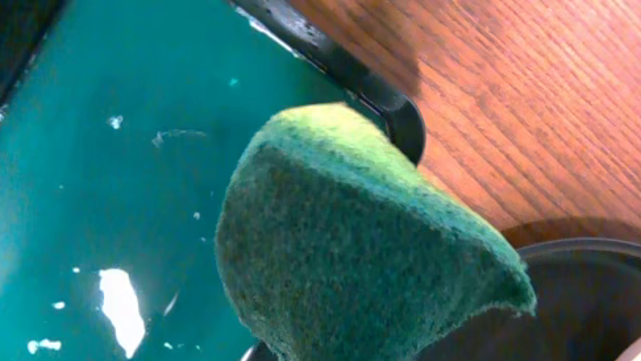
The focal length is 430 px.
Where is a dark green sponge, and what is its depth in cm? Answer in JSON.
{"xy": [361, 261], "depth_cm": 7.4}
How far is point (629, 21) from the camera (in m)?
0.269
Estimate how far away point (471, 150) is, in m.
0.266
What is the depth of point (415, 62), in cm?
24.6
